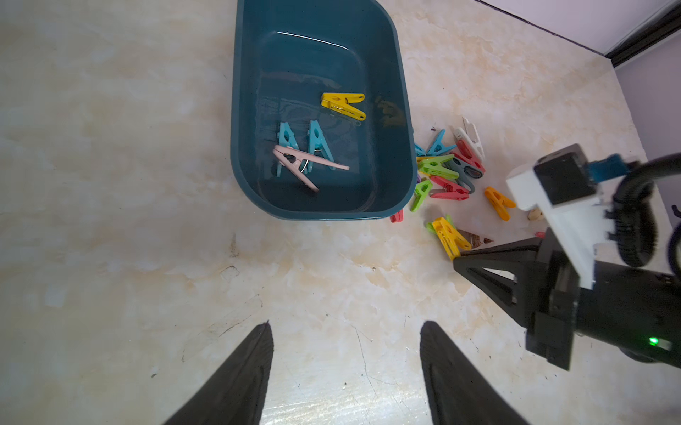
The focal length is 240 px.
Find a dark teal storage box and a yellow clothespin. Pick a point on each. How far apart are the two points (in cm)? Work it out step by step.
Dark teal storage box: pixel (391, 92), depth ≈ 26.2 cm
Yellow clothespin: pixel (343, 105), depth ≈ 27.9 cm
Difference in the image plane ≈ 5.3 cm
Depth difference = 27.9 − 26.2 = 1.7 cm
Straight-line distance = √(difference in the image plane² + depth difference²) = √(5.3² + 1.7²) = 5.6 cm
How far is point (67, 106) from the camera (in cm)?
20.7
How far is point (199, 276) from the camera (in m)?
0.21
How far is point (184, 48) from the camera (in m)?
0.25
